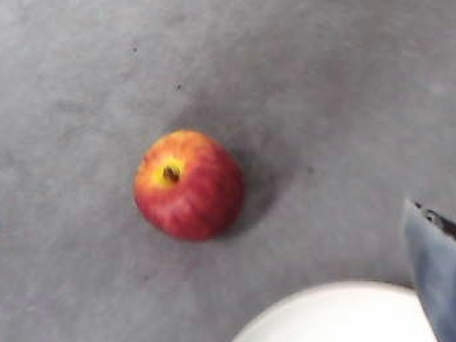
**Question:** What distance is the apple located at 189,180 from the robot's fingertips, in metres? Tell me briefly.
**Answer:** The gap is 0.246 meters.

